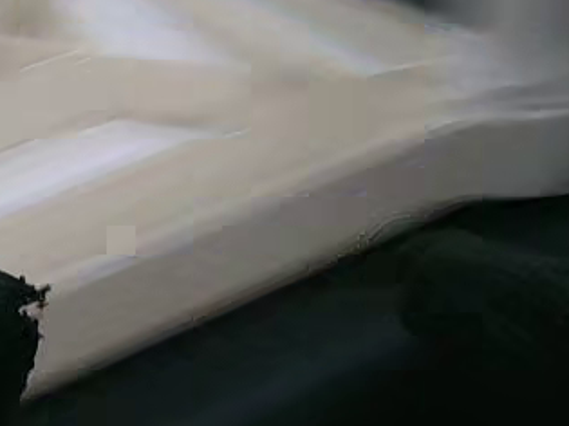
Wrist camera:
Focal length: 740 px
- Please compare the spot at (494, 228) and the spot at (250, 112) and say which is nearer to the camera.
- the spot at (494, 228)
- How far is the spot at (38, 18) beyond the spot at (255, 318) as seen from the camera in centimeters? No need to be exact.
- 21 cm
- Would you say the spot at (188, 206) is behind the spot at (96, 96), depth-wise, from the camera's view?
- no
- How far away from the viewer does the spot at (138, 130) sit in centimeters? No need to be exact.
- 35 cm
